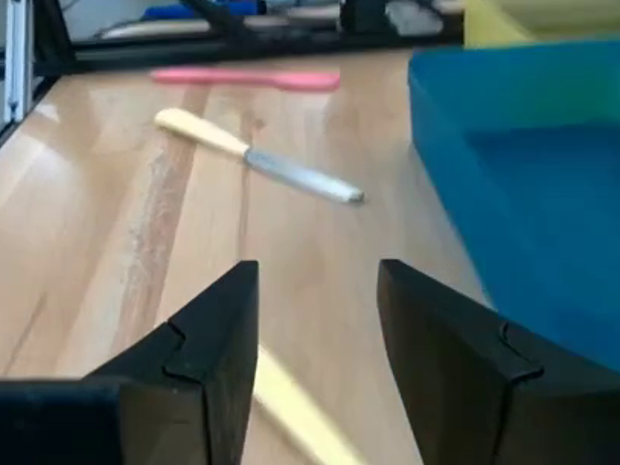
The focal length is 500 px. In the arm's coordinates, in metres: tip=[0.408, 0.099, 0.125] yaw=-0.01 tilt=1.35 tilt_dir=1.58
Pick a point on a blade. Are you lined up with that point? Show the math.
Blade: at (264, 162)
Where the gripper would land if lowered vertically: below the picture
Offset right in the picture ~ -0.027 m
Offset up in the picture ~ 0.250 m
Picture right, in the arm's axes = (cos(yaw), sin(yaw)) = (cos(-0.01), sin(-0.01)) = (1.000, -0.010)
Picture up, in the arm's axes = (-sin(yaw), cos(yaw)) = (0.010, 1.000)
Move = offset right * picture right + offset up * picture up = -0.027 * (1.000, -0.010) + 0.250 * (0.010, 1.000) = (-0.025, 0.250) m
New position = tip + move = (0.408, 0.099) + (-0.025, 0.250) = (0.383, 0.349) m
Length of the move = sqrt((-0.025)**2 + 0.250**2) = 0.251 m
Lined up (within 0.02 m)? 0.251 >= 0.02, so no
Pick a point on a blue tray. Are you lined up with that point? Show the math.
Blue tray: at (582, 137)
Where the gripper would land if lowered vertically: below the picture
Offset right in the picture ~ 0.216 m
Offset up in the picture ~ 0.258 m
Picture right, in the arm's axes = (cos(yaw), sin(yaw)) = (cos(-0.01), sin(-0.01)) = (1.000, -0.010)
Picture up, in the arm's axes = (-sin(yaw), cos(yaw)) = (0.010, 1.000)
Move = offset right * picture right + offset up * picture up = 0.216 * (1.000, -0.010) + 0.258 * (0.010, 1.000) = (0.219, 0.256) m
New position = tip + move = (0.408, 0.099) + (0.219, 0.256) = (0.627, 0.355) m
Length of the move = sqrt(0.219**2 + 0.256**2) = 0.337 m
Lined up (within 0.02 m)? 0.337 >= 0.02, so no
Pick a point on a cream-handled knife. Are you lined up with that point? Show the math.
Cream-handled knife: at (177, 121)
Where the gripper would land if lowered vertically: below the picture
Offset right in the picture ~ -0.104 m
Offset up in the picture ~ 0.321 m
Picture right, in the arm's axes = (cos(yaw), sin(yaw)) = (cos(-0.01), sin(-0.01)) = (1.000, -0.010)
Picture up, in the arm's axes = (-sin(yaw), cos(yaw)) = (0.010, 1.000)
Move = offset right * picture right + offset up * picture up = -0.104 * (1.000, -0.010) + 0.321 * (0.010, 1.000) = (-0.101, 0.322) m
New position = tip + move = (0.408, 0.099) + (-0.101, 0.322) = (0.307, 0.421) m
Length of the move = sqrt((-0.101)**2 + 0.322**2) = 0.337 m
Lined up (within 0.02 m)? 0.337 >= 0.02, so no
